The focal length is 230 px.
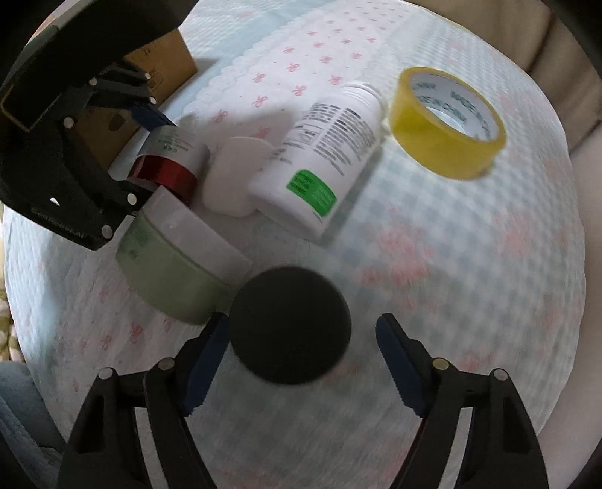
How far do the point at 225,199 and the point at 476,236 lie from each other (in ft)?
0.598

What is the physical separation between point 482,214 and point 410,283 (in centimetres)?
8.8

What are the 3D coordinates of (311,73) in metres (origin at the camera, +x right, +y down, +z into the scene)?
(0.010, -0.176, 0.171)

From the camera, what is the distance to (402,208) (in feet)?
0.460

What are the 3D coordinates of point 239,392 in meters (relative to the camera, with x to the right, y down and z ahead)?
(-0.039, 0.087, 0.124)

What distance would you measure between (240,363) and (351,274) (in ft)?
0.287

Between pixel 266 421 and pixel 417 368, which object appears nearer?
pixel 417 368

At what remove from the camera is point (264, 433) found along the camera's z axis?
0.117 m

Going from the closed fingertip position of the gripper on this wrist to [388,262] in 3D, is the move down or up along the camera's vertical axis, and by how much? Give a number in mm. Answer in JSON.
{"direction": "up", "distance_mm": 32}

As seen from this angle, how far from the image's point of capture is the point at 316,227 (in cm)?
12.6

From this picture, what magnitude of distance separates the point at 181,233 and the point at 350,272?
0.095 m

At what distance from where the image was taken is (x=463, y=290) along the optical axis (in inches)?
4.99

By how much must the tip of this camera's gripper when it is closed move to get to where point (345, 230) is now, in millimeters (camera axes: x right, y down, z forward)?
(26, -52, 11)

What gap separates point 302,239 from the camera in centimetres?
14.0

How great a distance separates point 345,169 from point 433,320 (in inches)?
4.29

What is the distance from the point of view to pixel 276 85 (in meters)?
0.171

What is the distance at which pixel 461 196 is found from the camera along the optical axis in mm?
139

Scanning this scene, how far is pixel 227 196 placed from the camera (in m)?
0.149

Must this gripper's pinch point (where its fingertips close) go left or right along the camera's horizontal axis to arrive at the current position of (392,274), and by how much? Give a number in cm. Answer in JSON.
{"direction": "right", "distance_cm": 5.4}

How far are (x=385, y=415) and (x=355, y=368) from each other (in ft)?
0.138

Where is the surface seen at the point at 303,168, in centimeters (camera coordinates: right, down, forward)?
(0.1, -4.8, 12.0)

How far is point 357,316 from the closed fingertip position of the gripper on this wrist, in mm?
32

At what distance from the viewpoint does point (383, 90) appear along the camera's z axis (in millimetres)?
163

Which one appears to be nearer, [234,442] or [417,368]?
[417,368]
